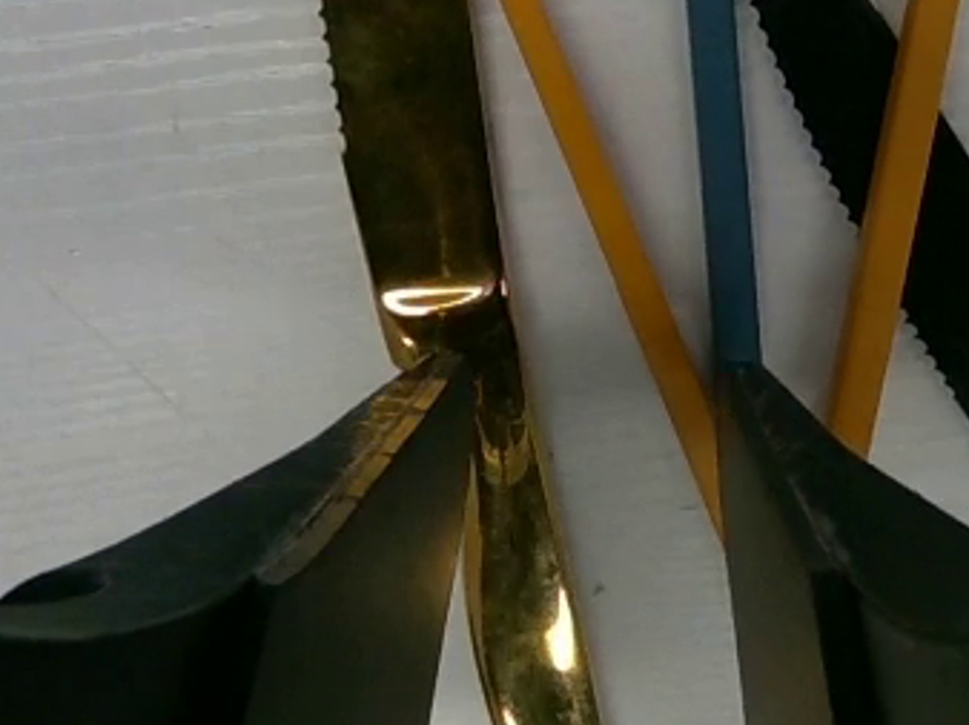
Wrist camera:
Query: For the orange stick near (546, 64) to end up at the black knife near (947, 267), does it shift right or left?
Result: right
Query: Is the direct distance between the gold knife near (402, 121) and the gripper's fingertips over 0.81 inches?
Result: yes
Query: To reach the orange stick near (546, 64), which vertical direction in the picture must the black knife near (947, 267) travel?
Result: up
